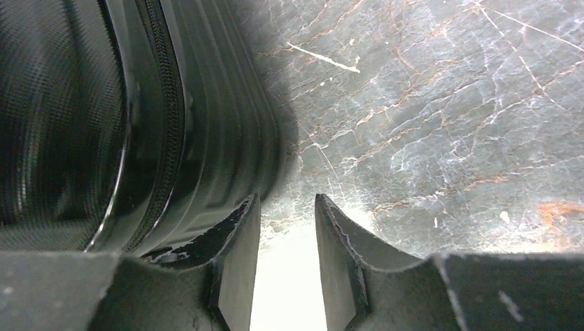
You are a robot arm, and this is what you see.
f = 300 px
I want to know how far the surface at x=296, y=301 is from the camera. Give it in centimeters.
21.5 centimeters
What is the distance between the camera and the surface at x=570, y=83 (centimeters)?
14.7 centimeters
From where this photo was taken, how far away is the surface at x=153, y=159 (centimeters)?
11.7 centimeters
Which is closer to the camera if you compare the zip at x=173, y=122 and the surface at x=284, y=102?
the zip at x=173, y=122
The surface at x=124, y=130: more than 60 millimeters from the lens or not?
yes
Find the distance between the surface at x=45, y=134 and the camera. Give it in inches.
3.5 inches
